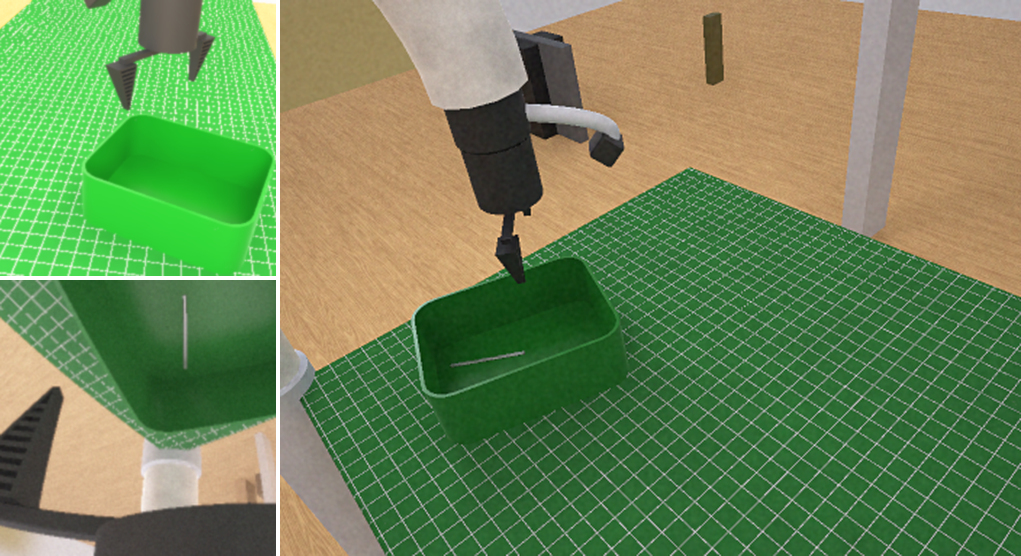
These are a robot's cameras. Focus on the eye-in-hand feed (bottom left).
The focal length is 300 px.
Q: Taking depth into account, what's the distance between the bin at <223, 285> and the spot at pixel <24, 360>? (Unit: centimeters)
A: About 161.0 centimeters.
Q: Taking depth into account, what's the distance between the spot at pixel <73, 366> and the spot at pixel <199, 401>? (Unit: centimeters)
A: About 13.7 centimeters.
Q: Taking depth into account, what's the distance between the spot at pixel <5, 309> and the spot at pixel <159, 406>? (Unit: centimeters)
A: About 18.0 centimeters.
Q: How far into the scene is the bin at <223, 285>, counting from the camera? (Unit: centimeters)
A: The bin at <223, 285> sits about 21.1 centimeters away.
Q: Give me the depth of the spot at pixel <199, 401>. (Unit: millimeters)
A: Somewhere near 273 millimeters.
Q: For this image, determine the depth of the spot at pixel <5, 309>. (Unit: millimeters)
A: The depth is 260 millimeters.
